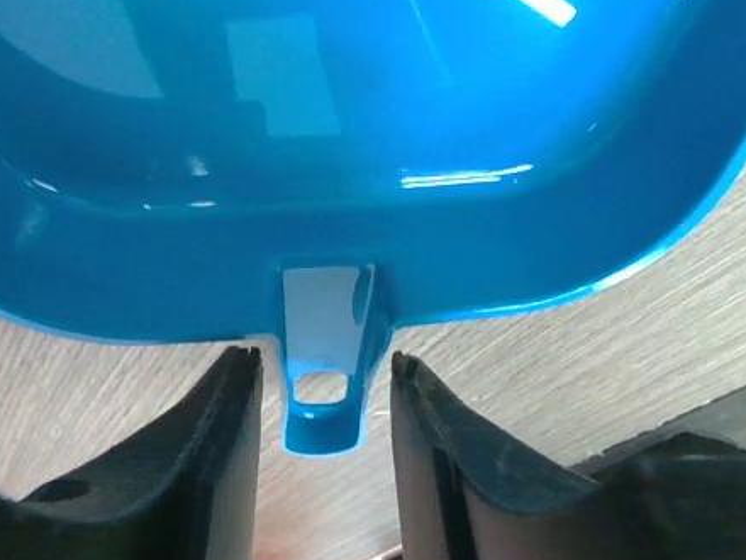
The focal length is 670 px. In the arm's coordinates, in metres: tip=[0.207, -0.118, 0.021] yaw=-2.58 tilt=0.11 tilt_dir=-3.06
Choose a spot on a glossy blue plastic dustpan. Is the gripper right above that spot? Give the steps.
Glossy blue plastic dustpan: pixel (324, 112)
Going straight down, the gripper lands at: (323, 319)
Offset right in the picture ≈ 0.000 m
Offset up in the picture ≈ 0.062 m
Picture right, in the arm's axes = (cos(yaw), sin(yaw)) = (cos(-2.58), sin(-2.58)) = (-0.846, -0.533)
Picture up, in the arm's axes = (-sin(yaw), cos(yaw)) = (0.533, -0.846)
Move = offset right × picture right + offset up × picture up = 0.000 × (-0.846, -0.533) + 0.062 × (0.533, -0.846) = (0.033, -0.052) m
New position = tip + move = (0.207, -0.118) + (0.033, -0.052) = (0.240, -0.170) m
Length of the move = √(0.033² + (-0.052)²) = 0.062 m
Lined up (within 0.02 m)? 0.062 ≥ 0.02, so no
